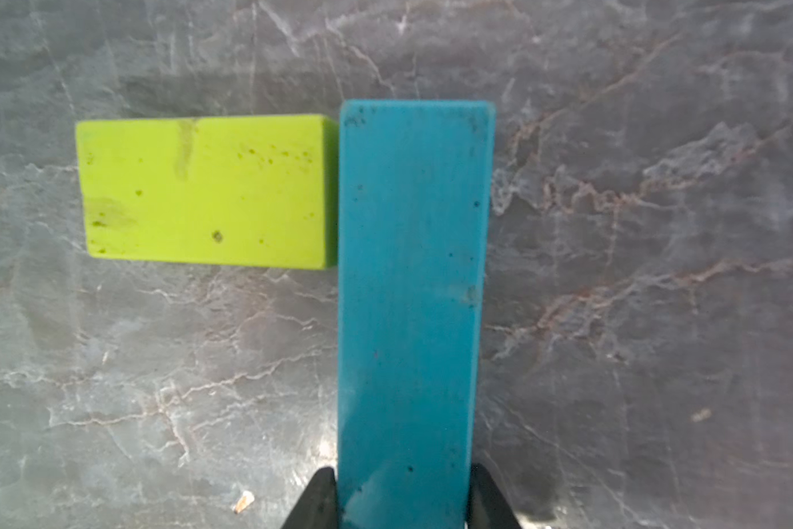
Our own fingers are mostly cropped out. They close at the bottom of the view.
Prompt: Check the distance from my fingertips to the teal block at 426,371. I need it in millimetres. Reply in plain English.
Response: Straight-line range from the fingertips to the teal block at 426,371: 36 mm.

